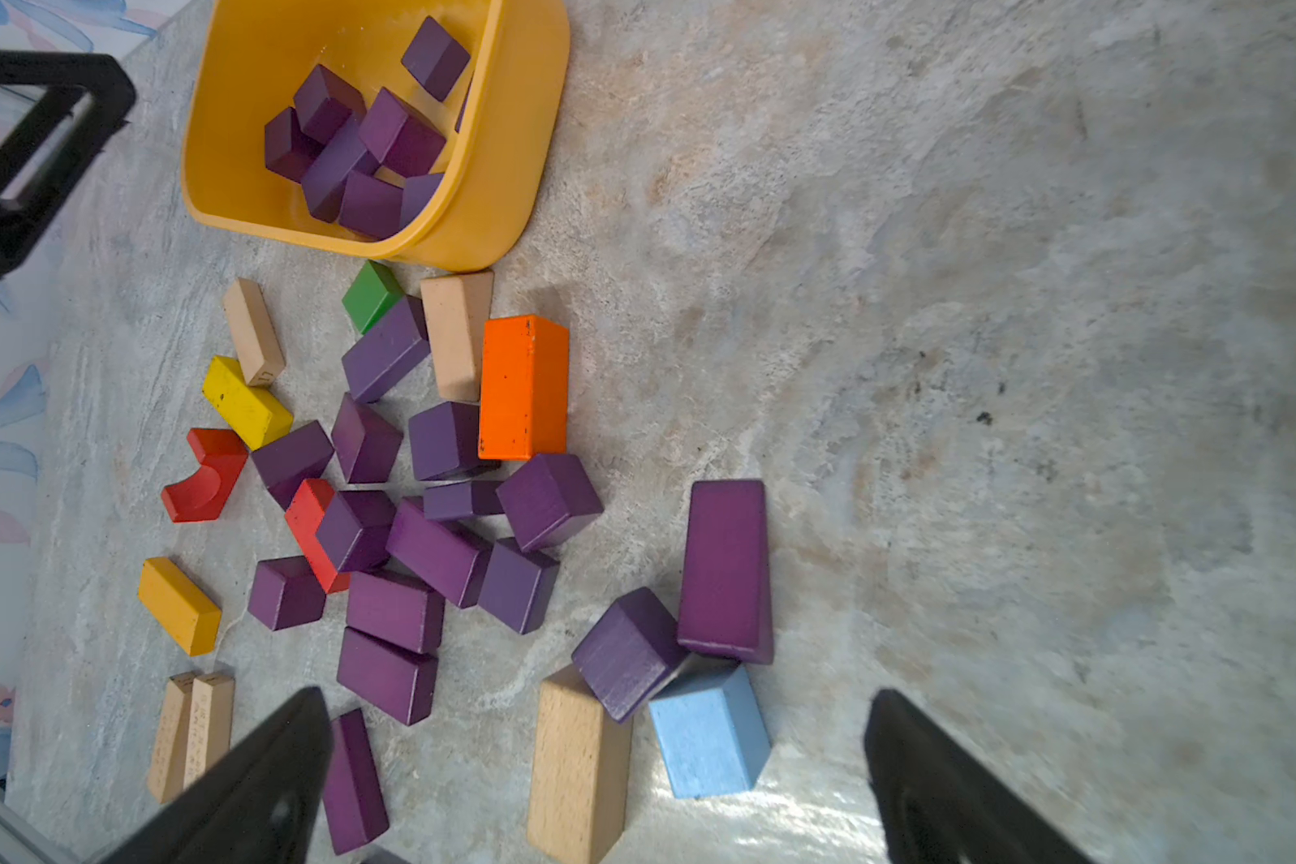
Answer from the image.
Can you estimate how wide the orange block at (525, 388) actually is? 4.1 cm.
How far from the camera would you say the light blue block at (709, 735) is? 20.1 cm.
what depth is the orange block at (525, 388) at 25.3 cm.
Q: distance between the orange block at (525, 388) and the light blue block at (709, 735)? 15.1 cm.
